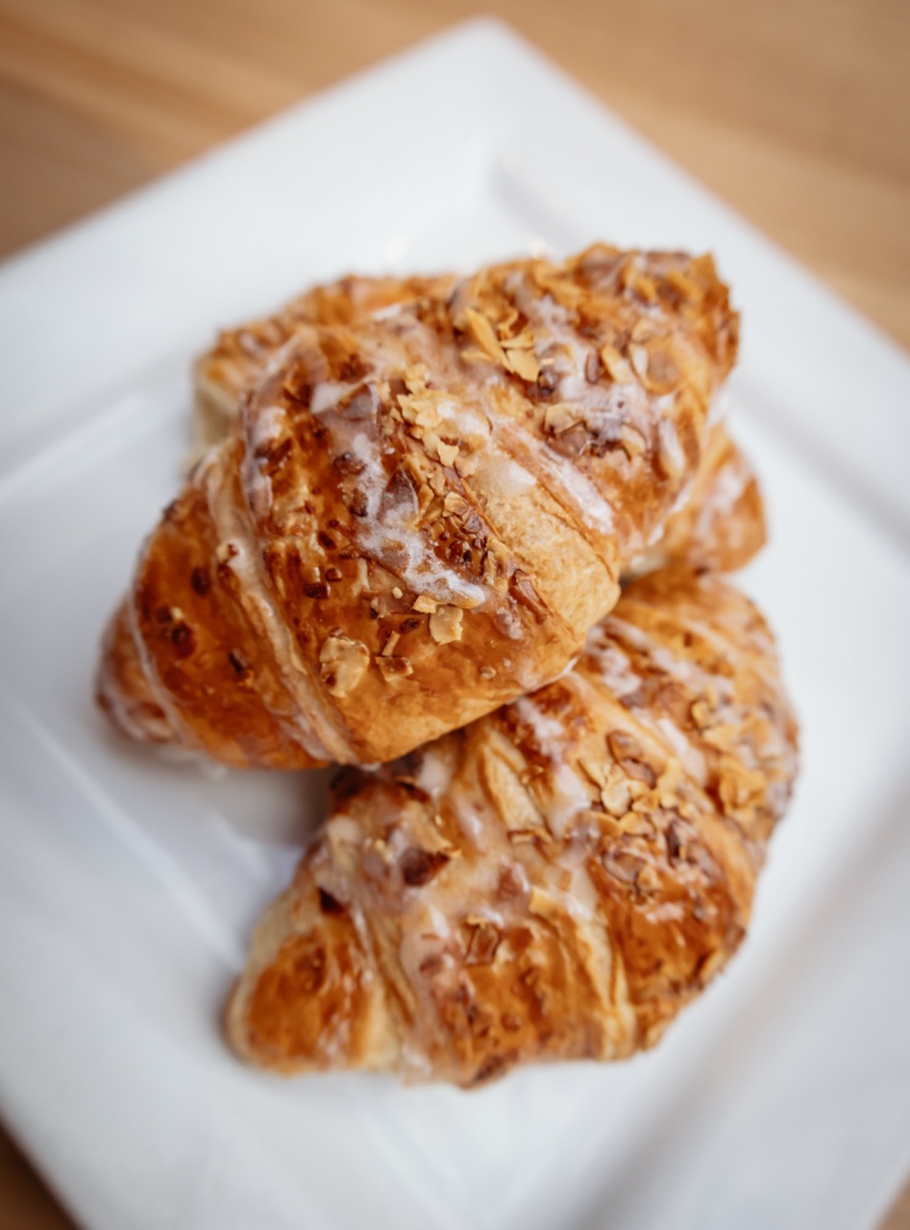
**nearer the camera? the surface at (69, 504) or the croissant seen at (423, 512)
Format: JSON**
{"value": "croissant seen at (423, 512)"}

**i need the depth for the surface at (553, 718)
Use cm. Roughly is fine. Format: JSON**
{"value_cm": 30}

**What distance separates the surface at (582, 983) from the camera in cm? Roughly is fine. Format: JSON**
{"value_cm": 30}

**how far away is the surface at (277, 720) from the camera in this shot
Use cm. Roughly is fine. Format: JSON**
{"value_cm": 29}

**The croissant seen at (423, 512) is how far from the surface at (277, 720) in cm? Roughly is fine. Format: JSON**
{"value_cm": 5}

